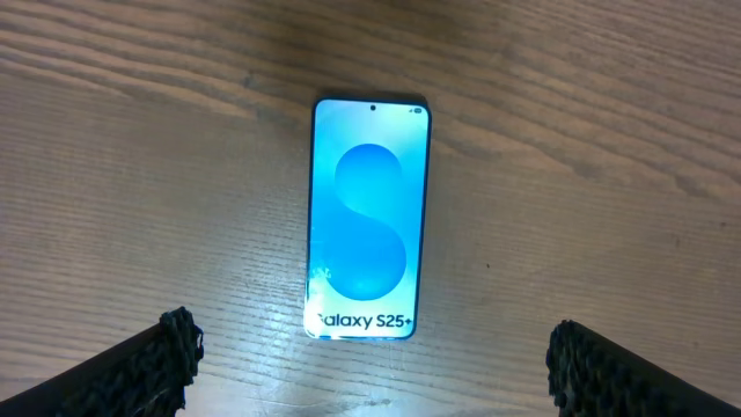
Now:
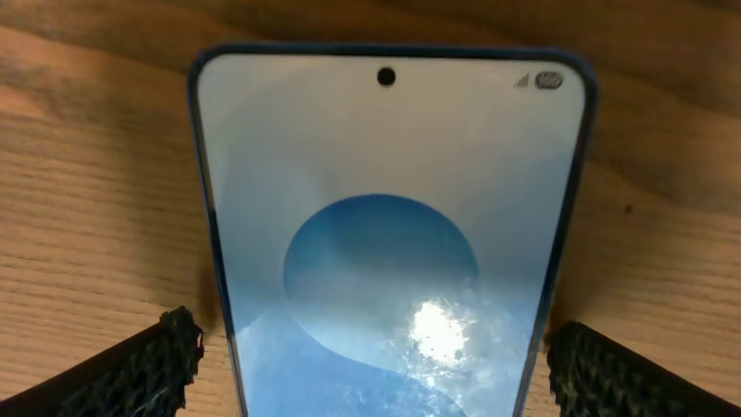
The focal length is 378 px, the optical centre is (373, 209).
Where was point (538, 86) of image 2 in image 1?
[415, 112]
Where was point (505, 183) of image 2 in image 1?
[408, 141]
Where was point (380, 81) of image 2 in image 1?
[371, 109]
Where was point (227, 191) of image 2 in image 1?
[320, 142]
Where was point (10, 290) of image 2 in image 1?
[212, 190]
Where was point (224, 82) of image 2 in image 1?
[325, 107]
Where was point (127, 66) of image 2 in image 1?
[288, 103]
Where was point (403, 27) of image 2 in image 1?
[376, 96]
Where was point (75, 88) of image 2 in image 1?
[267, 109]
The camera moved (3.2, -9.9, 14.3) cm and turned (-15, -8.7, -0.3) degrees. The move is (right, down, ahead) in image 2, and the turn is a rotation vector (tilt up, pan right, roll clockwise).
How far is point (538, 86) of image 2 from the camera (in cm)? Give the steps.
Match in image 1: (415, 112)
Lens distortion: small
With the camera's turn undone = (415, 112) rotated by (15, 8.7, 0.3) degrees = (484, -9)
Parallax in y = -9 − 86 = -95 px
Pixels from centre = -9 − 209 = -218 px
Depth = (focal length × move down − pixels from centre × move ahead) / parallax = (378 × (-9.9) − (-218) × 14.3) / (-95) = (-3742.2 − (-3117.4)) / (-95) = -624.8 / (-95) = 6.6 cm
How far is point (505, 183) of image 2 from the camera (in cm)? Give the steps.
Match in image 1: (408, 141)
Lens distortion: small
With the camera's turn undone = (408, 141) rotated by (15, 8.7, 0.3) degrees = (474, 28)
Parallax in y = 28 − 183 = -155 px
Pixels from centre = 28 − 209 = -181 px
Depth = (focal length × move down − pixels from centre × move ahead) / parallax = (378 × (-9.9) − (-181) × 14.3) / (-155) = (-3742.2 − (-2588.3)) / (-155) = -1153.9 / (-155) = 7.4 cm
